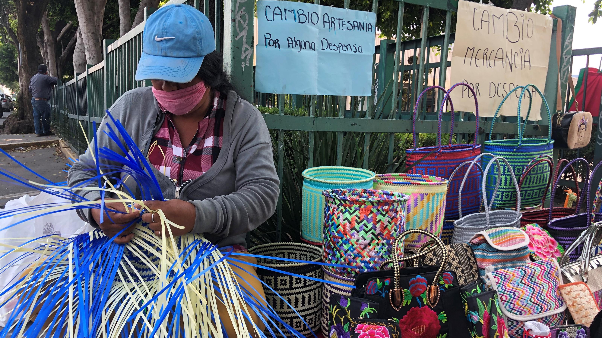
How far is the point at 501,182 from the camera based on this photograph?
261 cm

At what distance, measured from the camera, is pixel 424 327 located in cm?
136

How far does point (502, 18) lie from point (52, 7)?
17666mm

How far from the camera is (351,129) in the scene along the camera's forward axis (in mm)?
2262

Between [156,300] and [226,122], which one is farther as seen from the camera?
[226,122]

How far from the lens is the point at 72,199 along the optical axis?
1.30 metres

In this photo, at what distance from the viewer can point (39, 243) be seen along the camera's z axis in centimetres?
172

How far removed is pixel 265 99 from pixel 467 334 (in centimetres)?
590

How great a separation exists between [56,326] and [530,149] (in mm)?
2896

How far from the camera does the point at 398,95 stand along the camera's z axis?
10.2 ft

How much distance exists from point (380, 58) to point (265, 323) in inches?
217

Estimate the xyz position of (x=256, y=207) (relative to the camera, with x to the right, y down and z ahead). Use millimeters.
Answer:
(-169, 149, 1464)

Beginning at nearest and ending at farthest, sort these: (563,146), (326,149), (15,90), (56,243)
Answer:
(56,243) < (326,149) < (563,146) < (15,90)

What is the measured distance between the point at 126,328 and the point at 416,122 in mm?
2037

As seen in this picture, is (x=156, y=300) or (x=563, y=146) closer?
(x=156, y=300)

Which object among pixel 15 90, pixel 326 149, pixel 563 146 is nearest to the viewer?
pixel 326 149

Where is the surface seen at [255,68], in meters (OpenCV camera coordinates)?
(-0.27, -0.59, 2.24)

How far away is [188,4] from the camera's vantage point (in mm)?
2248

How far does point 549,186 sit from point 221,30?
2486 millimetres

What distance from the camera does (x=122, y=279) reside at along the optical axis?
3.71 feet

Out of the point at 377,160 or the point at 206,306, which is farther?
the point at 377,160

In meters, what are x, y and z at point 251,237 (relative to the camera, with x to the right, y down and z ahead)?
(-0.29, 0.40, 2.24)

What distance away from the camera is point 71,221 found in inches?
72.1
